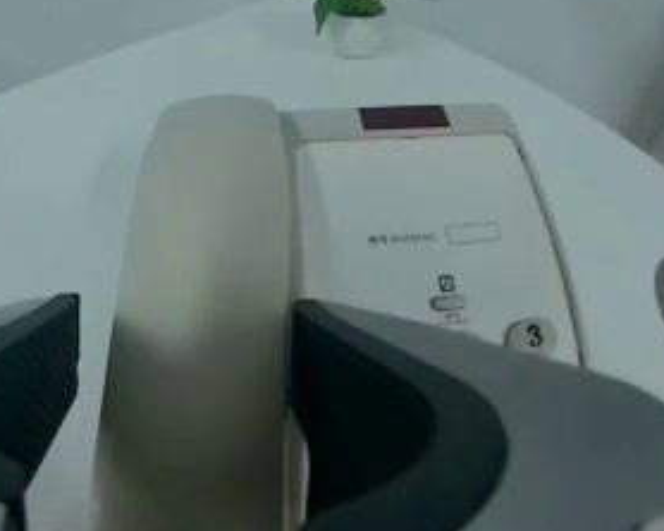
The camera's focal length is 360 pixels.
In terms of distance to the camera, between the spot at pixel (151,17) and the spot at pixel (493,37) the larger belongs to the spot at pixel (493,37).
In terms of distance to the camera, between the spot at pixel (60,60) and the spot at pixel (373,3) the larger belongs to the spot at pixel (60,60).
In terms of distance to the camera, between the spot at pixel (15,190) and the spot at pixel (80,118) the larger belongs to the spot at pixel (80,118).
